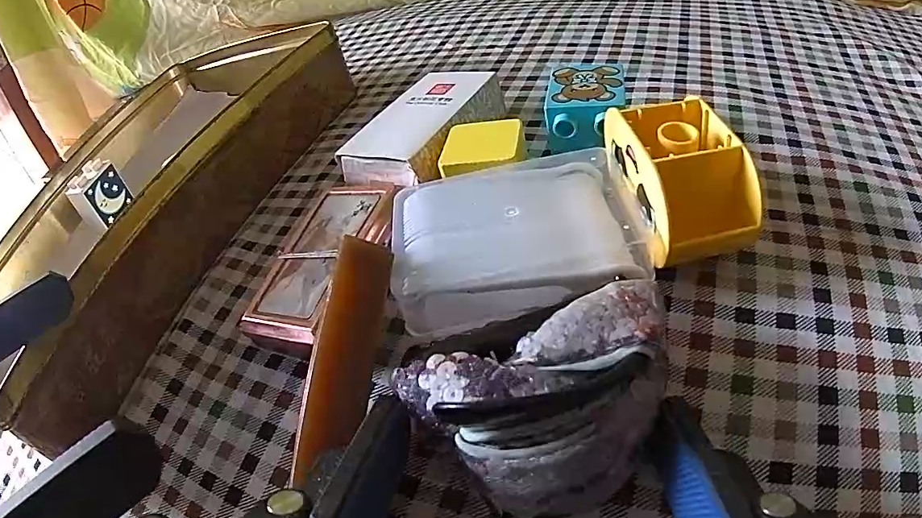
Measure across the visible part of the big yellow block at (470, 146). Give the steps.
Real size ≈ 3.2 cm
Edge pixels: (441, 153), (524, 135)
Apparent size = √((524 - 441)² + (153 - 135)²) = 85 px
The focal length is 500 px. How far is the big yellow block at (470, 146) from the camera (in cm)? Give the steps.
Depth = focal length · real size / apparent size = 500 · 3.2 / 85 = 18.8 cm
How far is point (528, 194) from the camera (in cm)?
16.0
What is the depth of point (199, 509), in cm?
12.1
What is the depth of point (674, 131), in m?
0.148
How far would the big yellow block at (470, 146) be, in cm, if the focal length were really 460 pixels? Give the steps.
Depth = focal length · real size / apparent size = 460 · 3.2 / 85 = 17.3 cm
